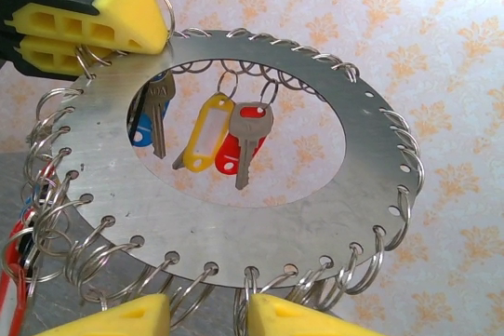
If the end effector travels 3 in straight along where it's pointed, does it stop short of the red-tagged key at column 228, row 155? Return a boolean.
true
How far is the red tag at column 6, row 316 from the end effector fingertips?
84 mm
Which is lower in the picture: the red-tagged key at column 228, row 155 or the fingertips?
the fingertips
